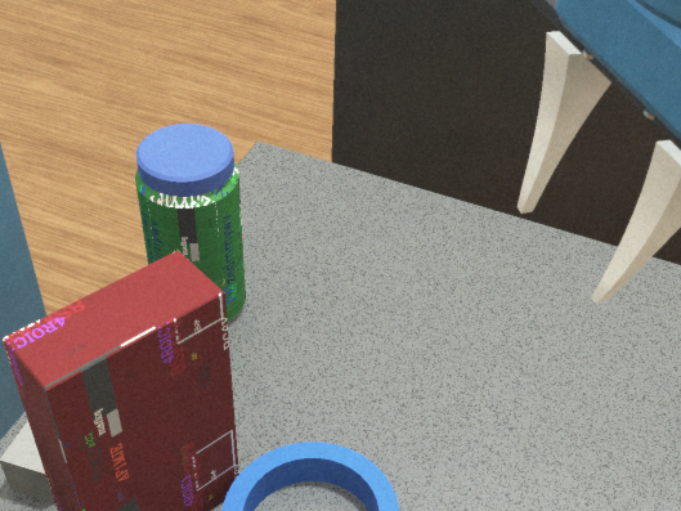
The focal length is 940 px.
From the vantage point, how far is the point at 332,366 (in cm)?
63.7

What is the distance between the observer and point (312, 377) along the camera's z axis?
629mm

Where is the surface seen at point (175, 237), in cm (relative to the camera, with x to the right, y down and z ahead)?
(-10.1, -1.1, 59.2)

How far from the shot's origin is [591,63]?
33.5cm

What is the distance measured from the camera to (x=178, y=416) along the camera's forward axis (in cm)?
48.0

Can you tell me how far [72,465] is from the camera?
1.459 ft

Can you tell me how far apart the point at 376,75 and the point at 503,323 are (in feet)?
1.251

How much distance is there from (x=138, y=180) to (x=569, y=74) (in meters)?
0.330

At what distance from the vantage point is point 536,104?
2.972ft

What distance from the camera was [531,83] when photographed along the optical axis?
893 millimetres

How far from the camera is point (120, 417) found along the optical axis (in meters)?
0.449

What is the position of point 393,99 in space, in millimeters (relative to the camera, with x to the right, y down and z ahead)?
(54, -160, 972)

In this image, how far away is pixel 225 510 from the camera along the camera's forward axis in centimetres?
52.7

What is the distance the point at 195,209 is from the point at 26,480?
0.182 m

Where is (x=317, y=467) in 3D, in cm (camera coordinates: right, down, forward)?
(-1.4, 12.6, 56.1)
